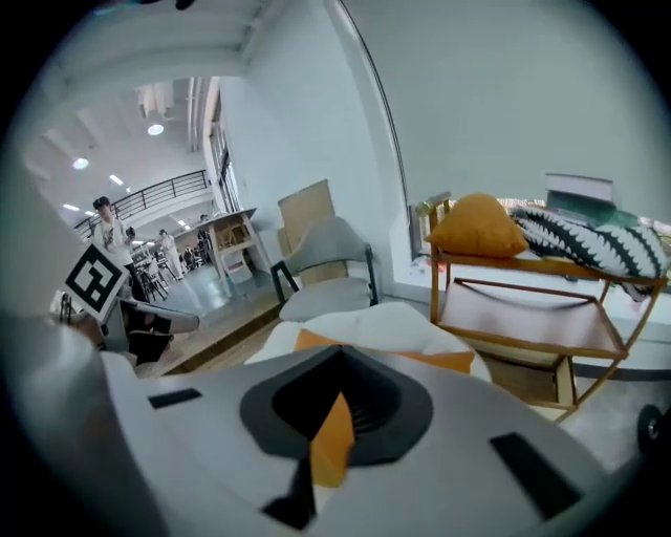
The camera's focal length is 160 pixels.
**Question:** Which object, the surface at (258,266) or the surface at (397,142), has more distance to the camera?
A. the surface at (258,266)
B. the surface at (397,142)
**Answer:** A

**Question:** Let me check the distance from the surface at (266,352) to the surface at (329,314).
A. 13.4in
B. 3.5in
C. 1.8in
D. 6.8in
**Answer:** A

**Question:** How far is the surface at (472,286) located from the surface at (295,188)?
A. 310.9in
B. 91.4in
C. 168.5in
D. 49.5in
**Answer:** D

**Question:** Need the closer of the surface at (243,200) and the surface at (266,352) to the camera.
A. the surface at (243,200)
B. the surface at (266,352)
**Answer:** B

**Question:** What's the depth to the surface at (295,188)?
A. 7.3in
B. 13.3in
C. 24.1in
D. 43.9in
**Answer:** D

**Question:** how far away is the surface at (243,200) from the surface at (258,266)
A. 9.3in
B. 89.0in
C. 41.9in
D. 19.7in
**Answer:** C

